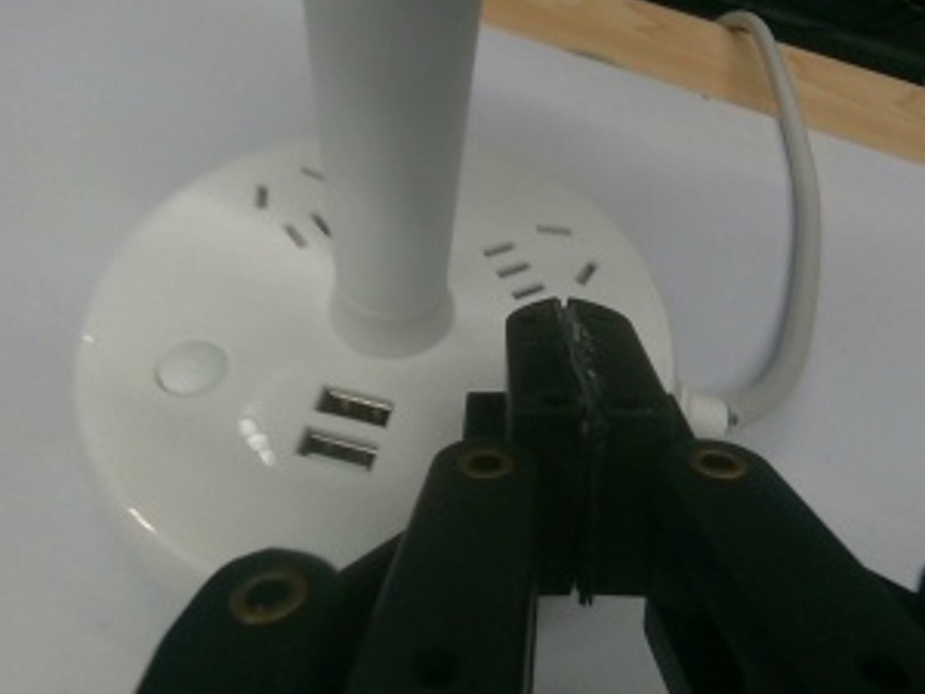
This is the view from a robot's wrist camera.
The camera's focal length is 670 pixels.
**Question:** Depth to the round button near (189,368), please. [centimeters]
**Answer:** I'd estimate 12.1 cm.

**Question:** What's the round button near (189,368)'s width? [centimeters]
**Answer:** Maybe 1.2 cm.

